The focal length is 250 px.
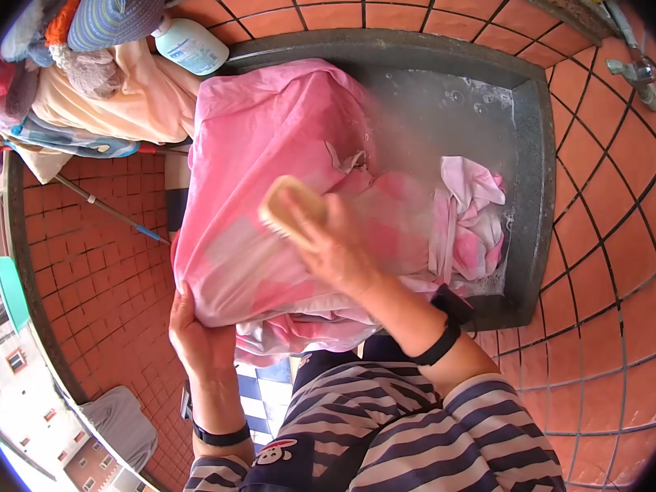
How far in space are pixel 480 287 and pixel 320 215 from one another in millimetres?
441

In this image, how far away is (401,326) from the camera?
29.4 centimetres

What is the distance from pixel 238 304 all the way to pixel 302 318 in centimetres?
13.5

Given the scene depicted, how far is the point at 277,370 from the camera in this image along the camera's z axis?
1366mm

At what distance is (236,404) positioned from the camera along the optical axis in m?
0.255

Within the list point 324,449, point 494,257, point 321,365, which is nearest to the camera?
point 324,449

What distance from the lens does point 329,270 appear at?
0.303 meters

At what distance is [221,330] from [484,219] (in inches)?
21.22

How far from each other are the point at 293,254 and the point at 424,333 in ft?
0.644

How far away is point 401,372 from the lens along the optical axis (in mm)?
449

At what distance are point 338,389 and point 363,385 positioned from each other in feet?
0.142

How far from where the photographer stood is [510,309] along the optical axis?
0.440 meters

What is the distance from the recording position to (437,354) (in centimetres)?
27.3

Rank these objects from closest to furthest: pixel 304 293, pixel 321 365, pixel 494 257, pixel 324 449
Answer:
pixel 324 449
pixel 304 293
pixel 494 257
pixel 321 365

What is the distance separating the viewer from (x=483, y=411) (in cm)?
18.4

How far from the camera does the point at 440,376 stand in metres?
0.270

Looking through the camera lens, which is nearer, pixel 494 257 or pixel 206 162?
pixel 206 162

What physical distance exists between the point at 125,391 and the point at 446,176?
148.5cm

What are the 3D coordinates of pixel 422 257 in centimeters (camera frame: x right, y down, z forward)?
(18.2, 2.3, 46.1)

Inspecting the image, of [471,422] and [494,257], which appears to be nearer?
[471,422]

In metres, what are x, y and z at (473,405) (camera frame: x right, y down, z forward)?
(0.158, 0.173, 0.198)

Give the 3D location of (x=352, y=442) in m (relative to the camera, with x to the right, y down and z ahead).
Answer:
(0.030, 0.242, 0.239)

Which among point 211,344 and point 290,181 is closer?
point 211,344
